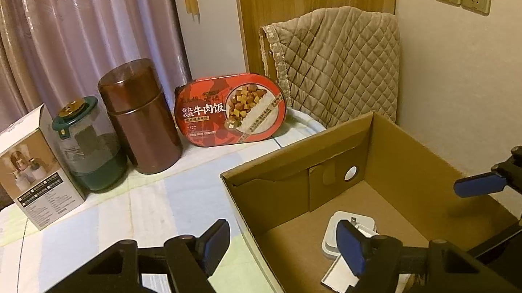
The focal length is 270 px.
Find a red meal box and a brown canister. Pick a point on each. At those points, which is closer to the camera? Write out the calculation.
Red meal box: pixel (243, 107), depth ≈ 47.9 cm
Brown canister: pixel (130, 91), depth ≈ 37.4 cm
Depths: 37.4 < 47.9
Answer: brown canister
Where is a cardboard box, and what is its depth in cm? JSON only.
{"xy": [55, 190], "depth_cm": 36.0}
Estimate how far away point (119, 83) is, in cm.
36.0
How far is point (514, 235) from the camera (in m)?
0.109
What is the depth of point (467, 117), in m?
0.646
